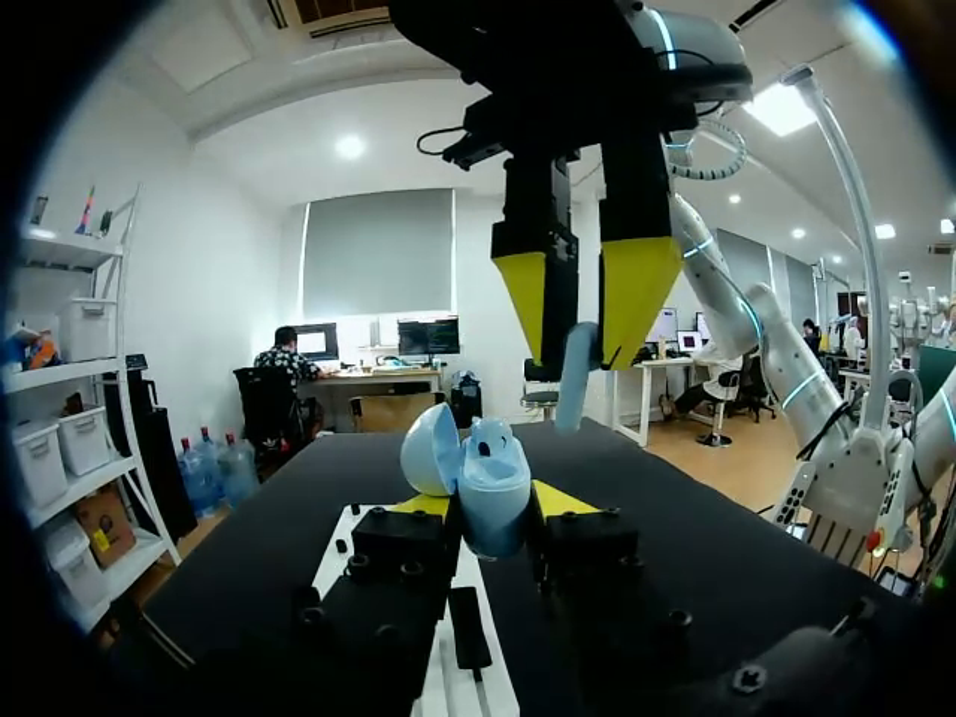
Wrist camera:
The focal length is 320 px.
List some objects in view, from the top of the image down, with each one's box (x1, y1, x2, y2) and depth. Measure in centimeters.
- gray window blind: [303, 190, 454, 320], 279.0 cm
- gray window blind: [717, 229, 771, 293], 318.7 cm
- computer monitor: [645, 308, 678, 344], 271.8 cm
- computer monitor: [399, 317, 460, 356], 274.1 cm
- computer monitor: [294, 323, 339, 361], 251.7 cm
- white desk: [605, 357, 695, 447], 232.5 cm
- black office chair: [233, 367, 308, 462], 164.5 cm
- black office chair: [698, 372, 741, 447], 197.6 cm

